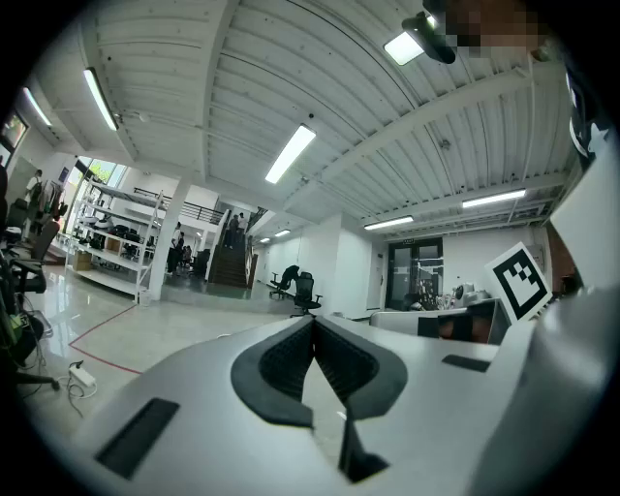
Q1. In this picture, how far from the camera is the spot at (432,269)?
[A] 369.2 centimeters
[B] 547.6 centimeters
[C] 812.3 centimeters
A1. A

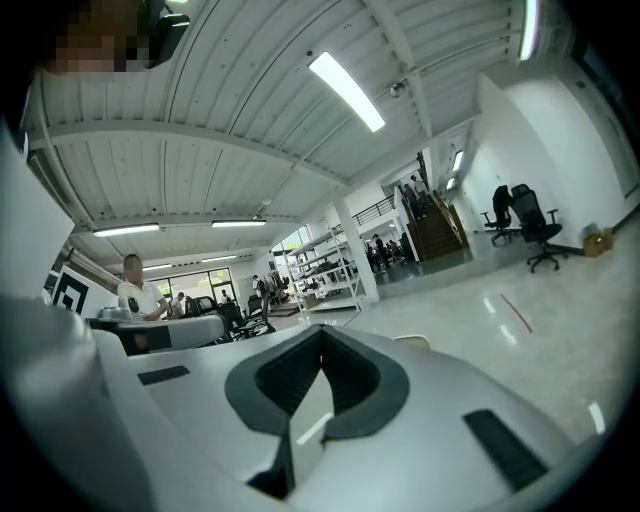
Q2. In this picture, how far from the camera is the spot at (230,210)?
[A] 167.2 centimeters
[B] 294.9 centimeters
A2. B

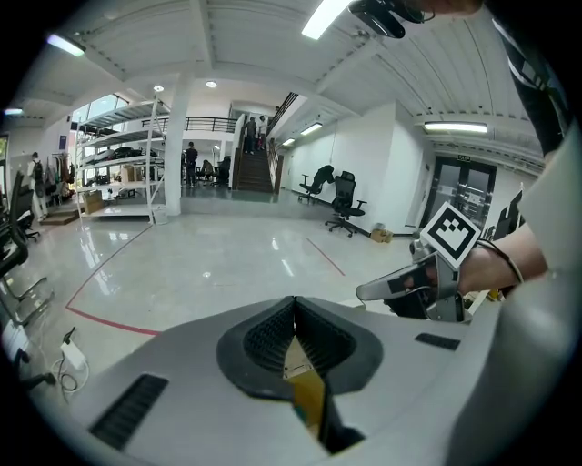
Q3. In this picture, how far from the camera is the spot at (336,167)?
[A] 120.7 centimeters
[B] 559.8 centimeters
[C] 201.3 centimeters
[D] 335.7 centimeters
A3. D

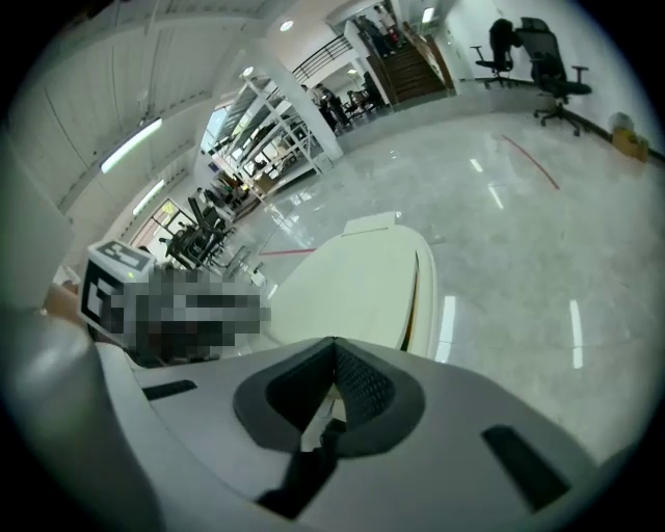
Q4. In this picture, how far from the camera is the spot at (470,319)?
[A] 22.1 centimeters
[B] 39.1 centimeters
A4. B

